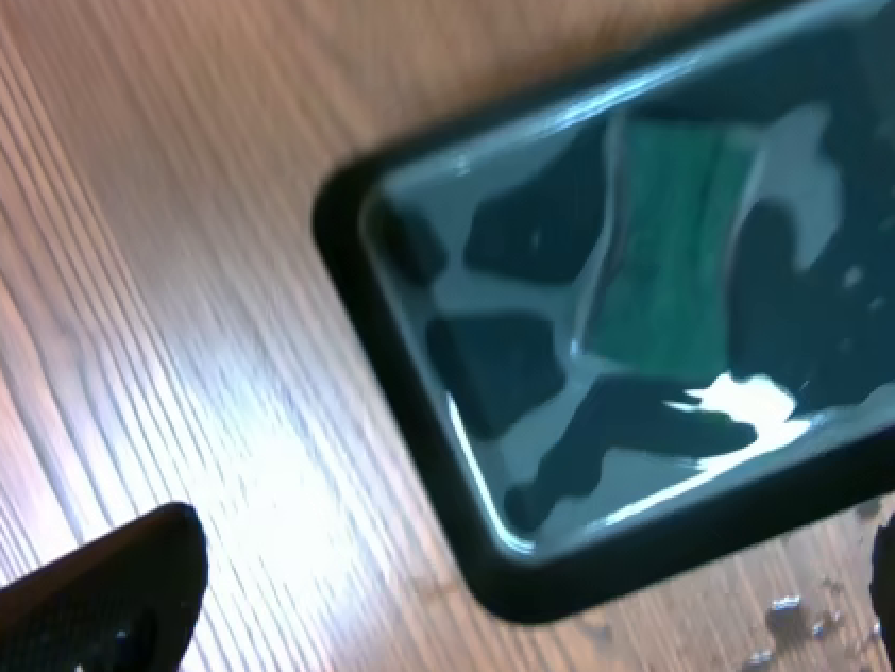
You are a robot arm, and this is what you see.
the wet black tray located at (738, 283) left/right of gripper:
Right.
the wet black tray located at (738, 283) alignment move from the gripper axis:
Right 8 centimeters, down 5 centimeters.
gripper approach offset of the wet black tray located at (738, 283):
18 centimeters.
